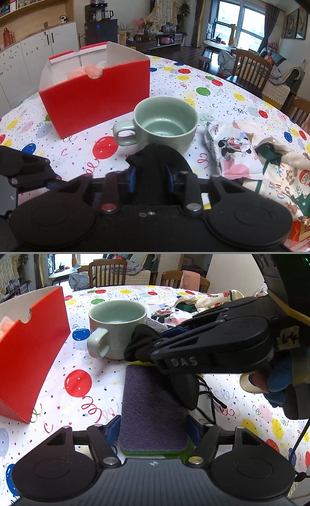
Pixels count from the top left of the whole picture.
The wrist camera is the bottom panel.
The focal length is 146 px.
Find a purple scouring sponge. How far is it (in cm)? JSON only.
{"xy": [151, 401], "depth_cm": 14.6}
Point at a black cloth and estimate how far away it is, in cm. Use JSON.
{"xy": [143, 335], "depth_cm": 15.7}
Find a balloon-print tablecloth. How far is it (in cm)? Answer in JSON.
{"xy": [81, 409], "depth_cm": 16.7}
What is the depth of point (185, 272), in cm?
83.2
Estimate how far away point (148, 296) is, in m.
0.423
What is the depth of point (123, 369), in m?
0.216
